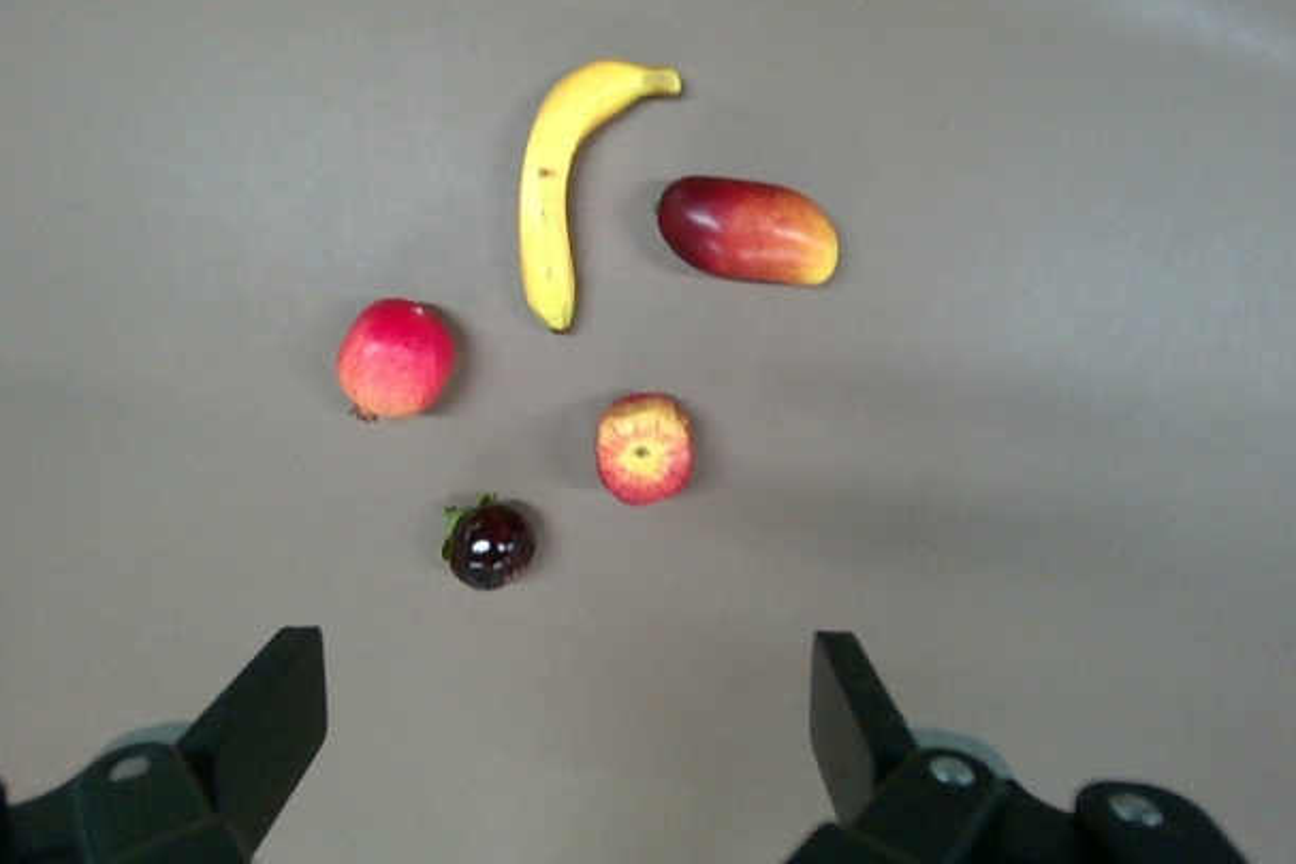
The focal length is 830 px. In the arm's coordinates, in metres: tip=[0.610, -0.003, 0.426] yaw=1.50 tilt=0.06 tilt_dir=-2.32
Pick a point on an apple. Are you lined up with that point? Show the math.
Apple: pixel (643, 449)
Going straight down, the gripper lands at: (629, 427)
Offset right in the image ≈ 0.009 m
Offset up in the image ≈ -0.014 m
Image right, in the arm's axes = (cos(yaw), sin(yaw)) = (cos(1.50), sin(1.50)) = (0.071, 0.997)
Image up, in the arm's axes = (-sin(yaw), cos(yaw)) = (-0.997, 0.071)
Move = offset right × image right + offset up × image up = 0.009 × (0.071, 0.997) + (-0.014) × (-0.997, 0.071) = (0.015, 0.008) m
New position = tip + move = (0.610, -0.003) + (0.015, 0.008) = (0.625, 0.005) m
Distance to move = √(0.015² + 0.008²) = 0.017 m
Lined up (within 0.02 m)? 0.017 < 0.02, so yes
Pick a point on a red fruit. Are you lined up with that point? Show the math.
Red fruit: pixel (396, 353)
Going straight down, the gripper lands at: (629, 427)
Offset right in the image ≈ -0.148 m
Offset up in the image ≈ 0.051 m
Image right, in the arm's axes = (cos(yaw), sin(yaw)) = (cos(1.50), sin(1.50)) = (0.071, 0.997)
Image up, in the arm's axes = (-sin(yaw), cos(yaw)) = (-0.997, 0.071)
Move = offset right × image right + offset up × image up = -0.148 × (0.071, 0.997) + 0.051 × (-0.997, 0.071) = (-0.061, -0.144) m
New position = tip + move = (0.610, -0.003) + (-0.061, -0.144) = (0.549, -0.147) m
Distance to move = √((-0.061)² + (-0.144)²) = 0.156 m
Lined up (within 0.02 m)? 0.156 ≥ 0.02, so no
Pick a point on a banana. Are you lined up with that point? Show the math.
Banana: pixel (596, 90)
Going straight down, the gripper lands at: (629, 427)
Offset right in the image ≈ -0.019 m
Offset up in the image ≈ 0.220 m
Image right, in the arm's axes = (cos(yaw), sin(yaw)) = (cos(1.50), sin(1.50)) = (0.071, 0.997)
Image up, in the arm's axes = (-sin(yaw), cos(yaw)) = (-0.997, 0.071)
Move = offset right × image right + offset up × image up = -0.019 × (0.071, 0.997) + 0.220 × (-0.997, 0.071) = (-0.221, -0.003) m
New position = tip + move = (0.610, -0.003) + (-0.221, -0.003) = (0.389, -0.006) m
Distance to move = √((-0.221)² + (-0.003)²) = 0.221 m
Lined up (within 0.02 m)? 0.221 ≥ 0.02, so no
